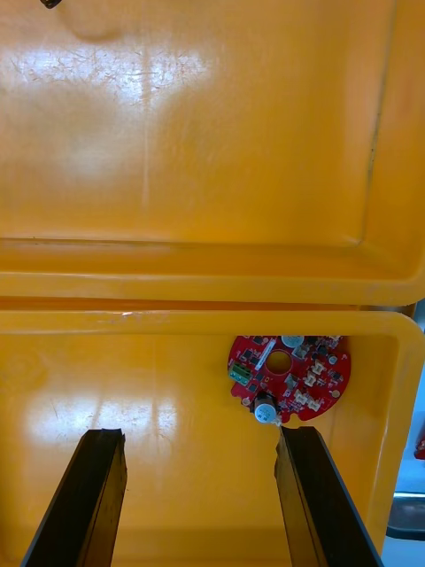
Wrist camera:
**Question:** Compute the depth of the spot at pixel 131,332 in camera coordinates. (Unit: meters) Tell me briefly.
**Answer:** The estimated depth of the spot at pixel 131,332 from the camera is 0.192 meters.

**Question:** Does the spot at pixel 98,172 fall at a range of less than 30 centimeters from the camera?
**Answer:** Yep

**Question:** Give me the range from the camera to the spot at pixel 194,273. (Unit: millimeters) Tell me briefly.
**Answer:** The estimated depth of the spot at pixel 194,273 from the camera is 193 millimeters.

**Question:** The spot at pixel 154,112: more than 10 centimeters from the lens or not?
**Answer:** Yep

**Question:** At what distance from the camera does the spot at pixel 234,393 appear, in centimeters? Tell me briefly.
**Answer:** The spot at pixel 234,393 is at a depth of 27.3 centimeters.

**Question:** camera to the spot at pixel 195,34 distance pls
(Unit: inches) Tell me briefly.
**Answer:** The distance between the lens and the spot at pixel 195,34 is 8.3 inches.

